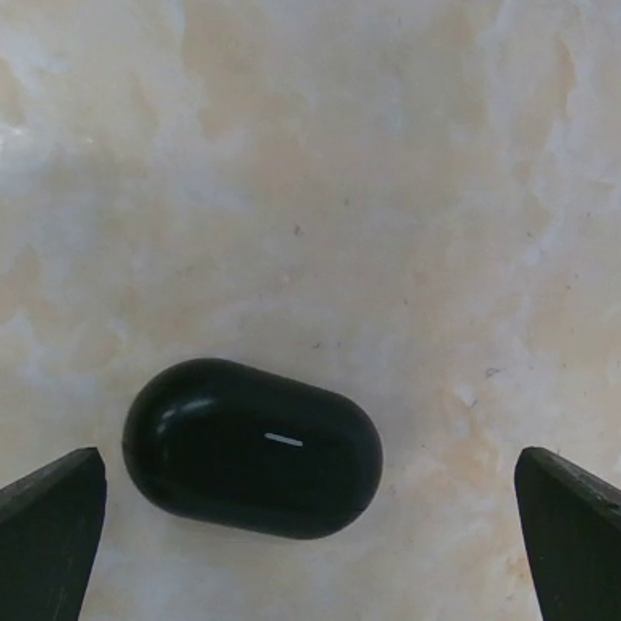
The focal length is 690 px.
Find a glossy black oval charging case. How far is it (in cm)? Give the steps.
Pixel: (250, 446)
Opposite edges: (128, 419), (378, 482)
Size in pixels = sqrt((378 - 128)^2 + (482 - 419)^2) = 258 px
Physical size ≈ 6.6 cm
Distance = focal length * physical size / size in pixels = 690 * 6.6 / 258 = 17.7 cm
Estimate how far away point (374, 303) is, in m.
0.19
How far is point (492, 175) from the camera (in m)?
0.20
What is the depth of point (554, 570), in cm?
12.5
